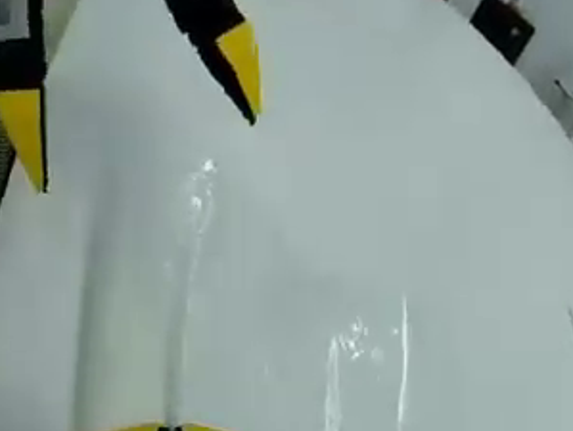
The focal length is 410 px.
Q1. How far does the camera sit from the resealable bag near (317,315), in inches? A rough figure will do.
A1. Approximately 10 inches.

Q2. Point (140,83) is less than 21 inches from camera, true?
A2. Yes

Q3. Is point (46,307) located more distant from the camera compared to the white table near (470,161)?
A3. No

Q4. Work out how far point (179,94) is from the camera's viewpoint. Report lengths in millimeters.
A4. The camera is 313 millimeters from point (179,94).

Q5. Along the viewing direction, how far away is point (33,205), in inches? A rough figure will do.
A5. Point (33,205) sits about 8 inches away.

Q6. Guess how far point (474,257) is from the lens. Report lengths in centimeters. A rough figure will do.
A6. Roughly 36 centimeters.

